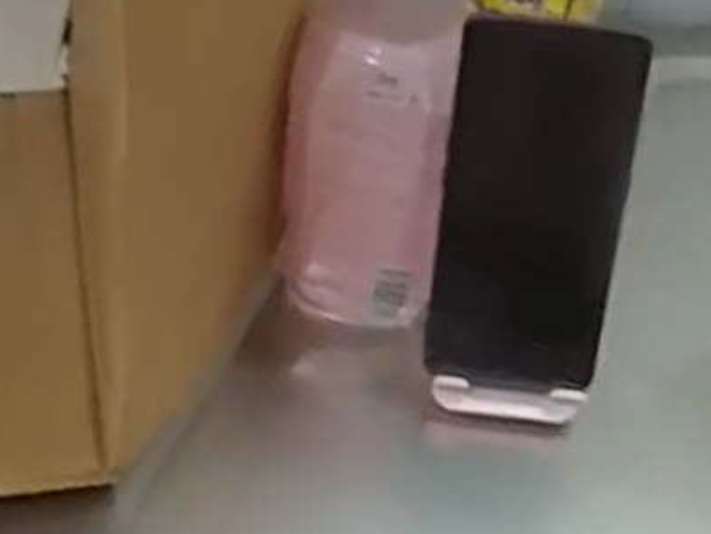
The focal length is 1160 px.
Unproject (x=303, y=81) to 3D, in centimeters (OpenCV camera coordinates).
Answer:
(-2.2, -7.9, 49.3)

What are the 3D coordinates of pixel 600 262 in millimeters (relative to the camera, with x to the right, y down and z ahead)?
(103, -2, 487)

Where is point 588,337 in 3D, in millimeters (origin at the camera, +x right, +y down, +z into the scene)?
(101, 30, 502)

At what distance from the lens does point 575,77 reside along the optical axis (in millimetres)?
459

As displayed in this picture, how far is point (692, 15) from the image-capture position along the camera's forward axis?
2.590 ft

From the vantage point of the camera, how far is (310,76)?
48.9cm

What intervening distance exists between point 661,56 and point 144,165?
514 mm

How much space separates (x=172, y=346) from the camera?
17.73 inches

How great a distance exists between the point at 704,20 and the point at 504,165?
38.5cm

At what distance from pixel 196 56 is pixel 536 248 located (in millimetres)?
163

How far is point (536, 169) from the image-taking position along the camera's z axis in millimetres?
476

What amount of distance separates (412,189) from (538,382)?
102 millimetres

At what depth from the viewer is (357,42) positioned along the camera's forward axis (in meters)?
0.48

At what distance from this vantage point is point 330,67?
481 millimetres

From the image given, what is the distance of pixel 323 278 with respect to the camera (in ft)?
1.78

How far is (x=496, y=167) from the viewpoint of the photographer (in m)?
0.48
